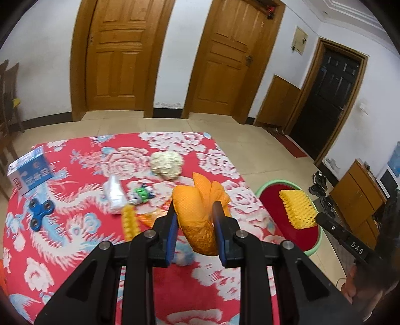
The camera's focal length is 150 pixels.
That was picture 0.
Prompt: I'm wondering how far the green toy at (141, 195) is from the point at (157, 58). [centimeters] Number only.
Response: 151.4

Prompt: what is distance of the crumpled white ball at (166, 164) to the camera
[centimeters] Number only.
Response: 28.0

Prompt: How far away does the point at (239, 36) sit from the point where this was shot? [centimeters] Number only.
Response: 142.2

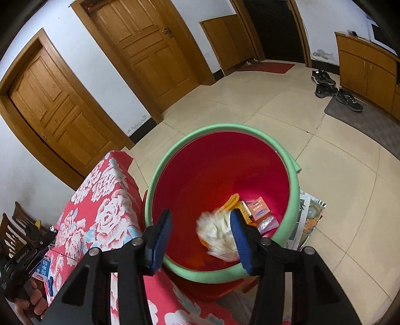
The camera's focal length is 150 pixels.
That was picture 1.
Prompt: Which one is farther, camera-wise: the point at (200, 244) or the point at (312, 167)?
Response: point at (312, 167)

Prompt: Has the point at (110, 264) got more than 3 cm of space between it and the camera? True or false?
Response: true

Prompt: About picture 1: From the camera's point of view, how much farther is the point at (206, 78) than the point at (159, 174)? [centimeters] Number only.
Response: 147.4

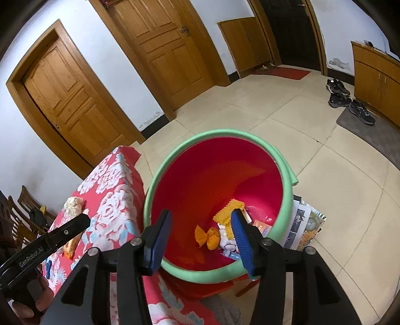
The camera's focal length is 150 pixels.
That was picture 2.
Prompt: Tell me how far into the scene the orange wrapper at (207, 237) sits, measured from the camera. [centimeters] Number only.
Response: 35.6

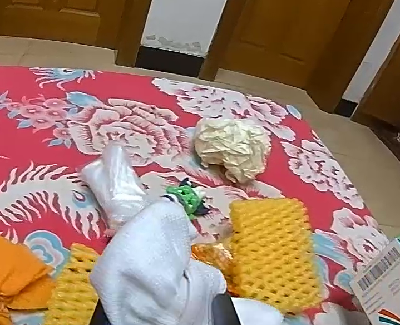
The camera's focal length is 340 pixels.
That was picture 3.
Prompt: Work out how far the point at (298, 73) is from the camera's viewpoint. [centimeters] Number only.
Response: 224.3

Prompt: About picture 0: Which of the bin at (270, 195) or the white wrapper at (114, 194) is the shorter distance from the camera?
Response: white wrapper

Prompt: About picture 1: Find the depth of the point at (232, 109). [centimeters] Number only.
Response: 124.4

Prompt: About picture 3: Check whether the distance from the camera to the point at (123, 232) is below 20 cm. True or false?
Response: true

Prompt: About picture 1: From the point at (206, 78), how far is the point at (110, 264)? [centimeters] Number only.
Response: 214.9

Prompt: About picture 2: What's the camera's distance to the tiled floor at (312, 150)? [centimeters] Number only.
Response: 71.8

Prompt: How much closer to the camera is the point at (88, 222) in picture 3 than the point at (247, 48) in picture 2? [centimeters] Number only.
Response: 130.6

